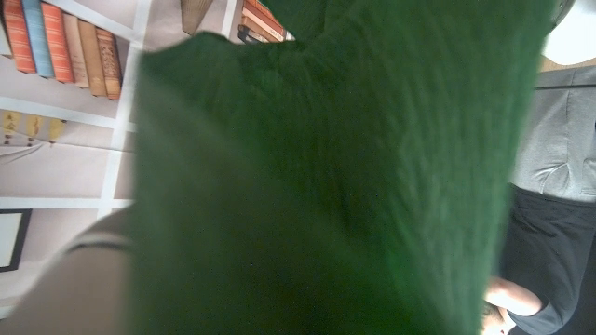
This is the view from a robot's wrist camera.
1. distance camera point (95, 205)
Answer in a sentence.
The depth is 14.8 inches.
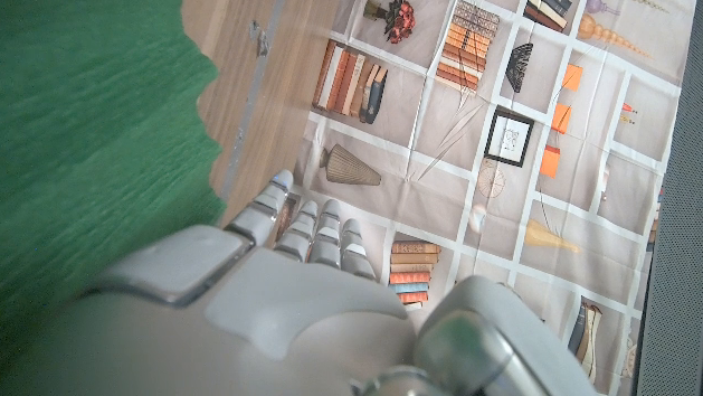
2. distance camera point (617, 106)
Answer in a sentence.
The depth is 22.6 inches.
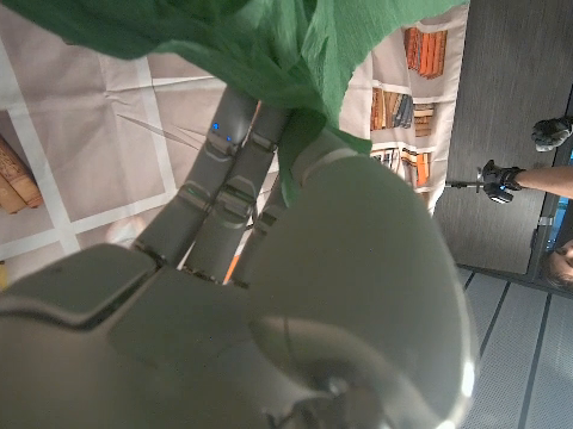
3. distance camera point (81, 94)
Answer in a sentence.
The depth is 13.0 inches.
